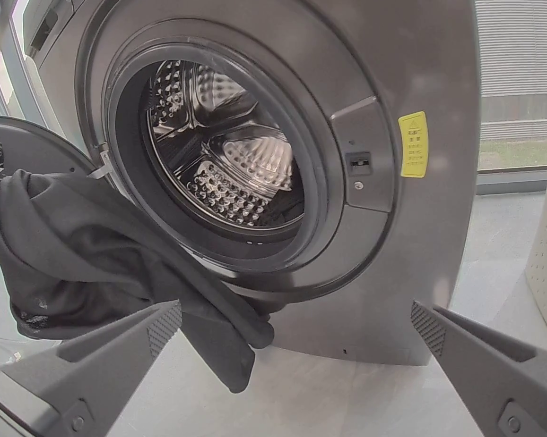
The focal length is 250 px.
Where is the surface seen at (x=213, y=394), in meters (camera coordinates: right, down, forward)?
(-0.143, 0.417, 0.516)

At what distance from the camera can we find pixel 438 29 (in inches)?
4.20

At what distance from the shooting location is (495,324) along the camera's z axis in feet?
1.330

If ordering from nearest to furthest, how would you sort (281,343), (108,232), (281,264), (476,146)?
(476,146)
(108,232)
(281,264)
(281,343)

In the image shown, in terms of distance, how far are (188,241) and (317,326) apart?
0.263m

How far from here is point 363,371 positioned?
46.3cm

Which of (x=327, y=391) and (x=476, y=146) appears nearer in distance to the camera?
(x=476, y=146)

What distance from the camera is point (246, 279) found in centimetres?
40.0

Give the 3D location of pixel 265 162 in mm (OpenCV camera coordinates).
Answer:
(-21, -141, 606)

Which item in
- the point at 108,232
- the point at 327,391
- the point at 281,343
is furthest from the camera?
the point at 281,343

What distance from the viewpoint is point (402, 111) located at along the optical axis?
0.152 meters

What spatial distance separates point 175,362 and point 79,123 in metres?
0.614

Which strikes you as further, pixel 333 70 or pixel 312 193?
pixel 312 193

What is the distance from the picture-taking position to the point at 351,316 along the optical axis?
1.159 feet

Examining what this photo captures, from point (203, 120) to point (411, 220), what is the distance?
563 mm

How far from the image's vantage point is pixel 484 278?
0.497m

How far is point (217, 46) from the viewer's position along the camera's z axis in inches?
6.88

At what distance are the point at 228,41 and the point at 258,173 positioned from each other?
457mm

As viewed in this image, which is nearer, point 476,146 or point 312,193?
point 476,146

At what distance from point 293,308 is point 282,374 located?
24.0 cm

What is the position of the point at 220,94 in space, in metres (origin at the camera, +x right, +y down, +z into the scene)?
(-0.130, -0.291, 0.530)

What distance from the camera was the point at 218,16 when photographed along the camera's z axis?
0.518 ft

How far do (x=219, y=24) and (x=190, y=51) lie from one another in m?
0.038
